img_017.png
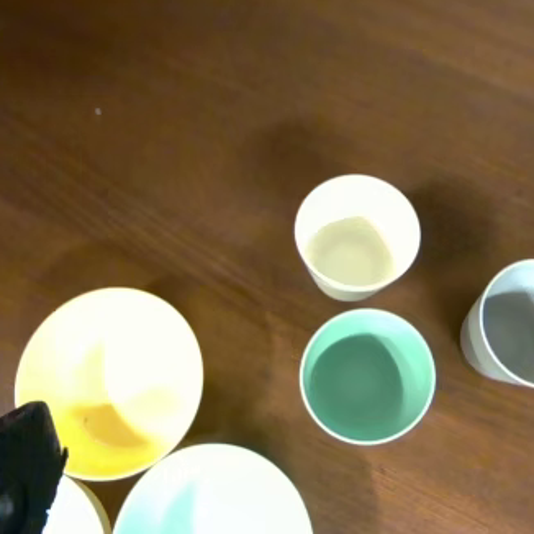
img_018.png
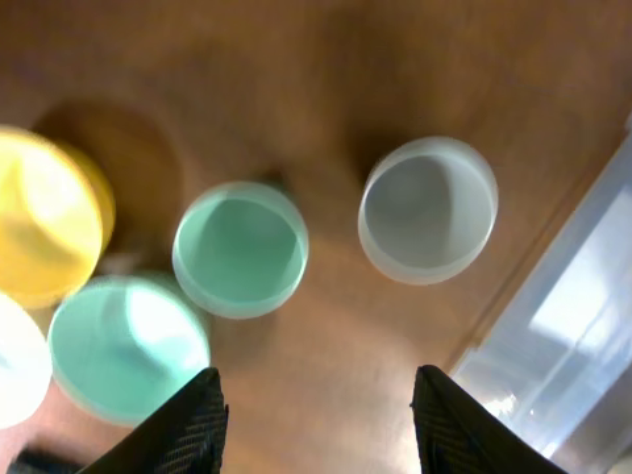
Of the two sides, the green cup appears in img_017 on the right.
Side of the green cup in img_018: left.
